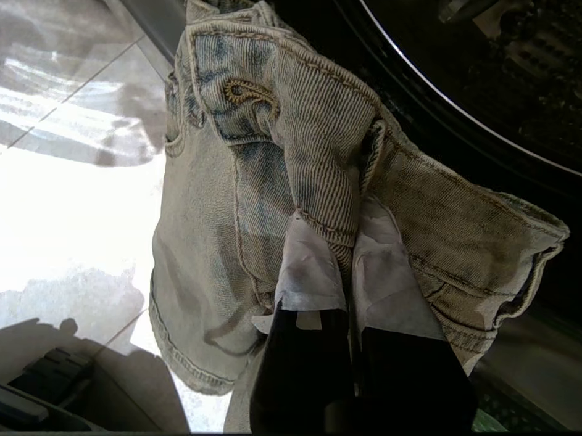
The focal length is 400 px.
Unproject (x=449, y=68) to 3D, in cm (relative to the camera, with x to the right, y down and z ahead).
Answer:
(16.5, -15.6, 40.8)

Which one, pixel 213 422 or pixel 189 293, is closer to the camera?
pixel 189 293

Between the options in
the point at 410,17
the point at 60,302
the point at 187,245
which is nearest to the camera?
the point at 187,245

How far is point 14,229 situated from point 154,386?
330 millimetres

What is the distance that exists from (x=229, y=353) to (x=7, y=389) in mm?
356

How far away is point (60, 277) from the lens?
0.637m

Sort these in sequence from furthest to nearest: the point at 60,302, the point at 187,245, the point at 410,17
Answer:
the point at 60,302, the point at 410,17, the point at 187,245

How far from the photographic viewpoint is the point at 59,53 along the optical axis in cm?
65.0

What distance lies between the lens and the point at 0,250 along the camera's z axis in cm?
63.4

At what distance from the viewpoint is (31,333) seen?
631 mm

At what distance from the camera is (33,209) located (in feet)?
2.096

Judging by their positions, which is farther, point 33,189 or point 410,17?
point 33,189

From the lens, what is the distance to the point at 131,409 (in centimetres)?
63.4

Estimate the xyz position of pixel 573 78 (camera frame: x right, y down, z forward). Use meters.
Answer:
(0.285, -0.140, 0.387)

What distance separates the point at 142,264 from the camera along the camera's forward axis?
0.644m

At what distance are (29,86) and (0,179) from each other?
0.155 metres

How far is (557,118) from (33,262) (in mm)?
731

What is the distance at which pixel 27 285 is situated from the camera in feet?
2.079

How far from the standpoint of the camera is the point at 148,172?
650 mm

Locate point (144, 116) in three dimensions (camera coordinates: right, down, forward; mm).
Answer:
(-236, -164, 654)

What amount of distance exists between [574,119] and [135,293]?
24.57 inches

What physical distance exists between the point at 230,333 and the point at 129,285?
1.548 ft

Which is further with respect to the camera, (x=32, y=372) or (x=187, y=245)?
(x=32, y=372)
